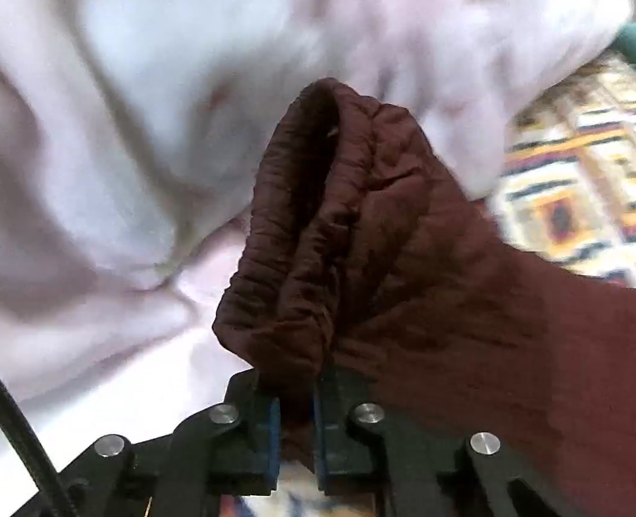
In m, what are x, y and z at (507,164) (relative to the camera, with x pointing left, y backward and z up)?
(-0.149, -0.260, 0.072)

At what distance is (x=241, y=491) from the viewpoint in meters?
0.07

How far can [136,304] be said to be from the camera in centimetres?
14.1

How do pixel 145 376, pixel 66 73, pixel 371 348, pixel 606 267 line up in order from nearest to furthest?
pixel 66 73 < pixel 371 348 < pixel 145 376 < pixel 606 267

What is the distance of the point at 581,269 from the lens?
0.20 metres

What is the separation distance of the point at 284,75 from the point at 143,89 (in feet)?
0.18

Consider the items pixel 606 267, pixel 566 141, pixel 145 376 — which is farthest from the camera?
pixel 566 141

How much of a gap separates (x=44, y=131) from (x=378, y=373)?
0.402 ft

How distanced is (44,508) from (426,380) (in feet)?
0.35

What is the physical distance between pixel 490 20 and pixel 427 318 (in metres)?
0.16

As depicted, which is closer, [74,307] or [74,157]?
[74,157]

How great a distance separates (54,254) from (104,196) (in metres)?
0.03

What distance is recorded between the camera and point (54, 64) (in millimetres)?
73

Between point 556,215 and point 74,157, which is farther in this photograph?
point 556,215

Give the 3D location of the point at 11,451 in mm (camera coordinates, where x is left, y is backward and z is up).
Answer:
(122, -97, -81)

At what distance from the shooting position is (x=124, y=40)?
84 millimetres

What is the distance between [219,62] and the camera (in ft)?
0.36

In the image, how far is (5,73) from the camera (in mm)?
63

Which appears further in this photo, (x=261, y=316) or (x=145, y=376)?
(x=145, y=376)

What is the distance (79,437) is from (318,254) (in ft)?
0.40

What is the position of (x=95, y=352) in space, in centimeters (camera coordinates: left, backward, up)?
(9.0, -12.9, -3.9)

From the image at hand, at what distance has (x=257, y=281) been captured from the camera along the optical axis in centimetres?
10.1

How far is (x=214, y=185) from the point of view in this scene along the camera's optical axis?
5.61 inches
